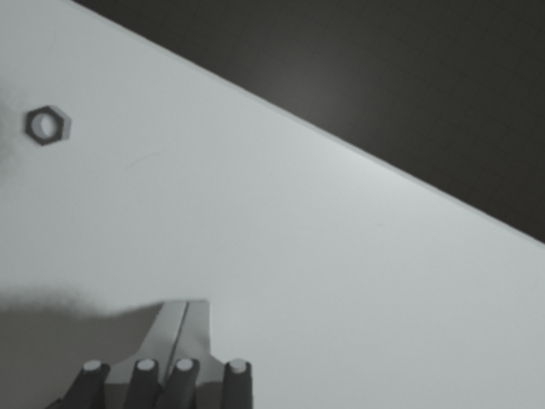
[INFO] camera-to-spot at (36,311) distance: 15.7 centimetres
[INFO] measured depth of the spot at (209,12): 78.2 centimetres
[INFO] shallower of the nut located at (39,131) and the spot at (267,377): the nut located at (39,131)
